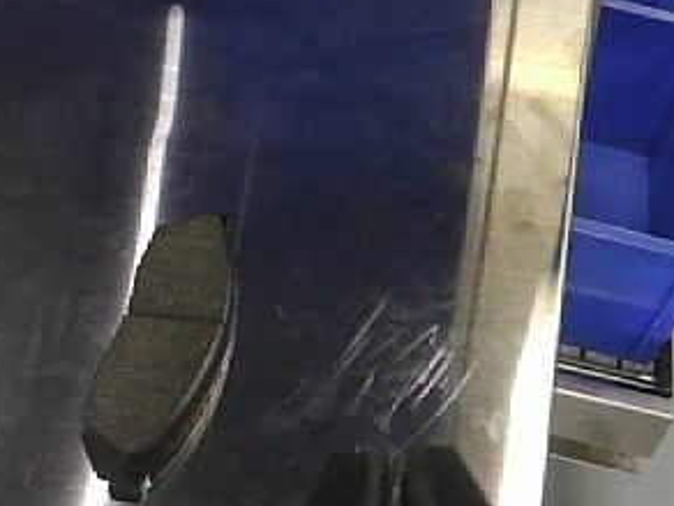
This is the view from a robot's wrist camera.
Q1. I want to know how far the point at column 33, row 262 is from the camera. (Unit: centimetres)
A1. Approximately 41.2 centimetres.

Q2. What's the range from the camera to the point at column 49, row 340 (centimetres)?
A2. Approximately 38.7 centimetres.

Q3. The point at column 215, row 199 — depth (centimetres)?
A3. Approximately 43.4 centimetres.

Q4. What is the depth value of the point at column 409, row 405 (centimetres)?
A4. Approximately 36.8 centimetres.

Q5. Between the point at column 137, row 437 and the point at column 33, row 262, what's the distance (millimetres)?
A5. Approximately 97 millimetres.

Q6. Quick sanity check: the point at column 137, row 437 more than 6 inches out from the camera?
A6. Yes.

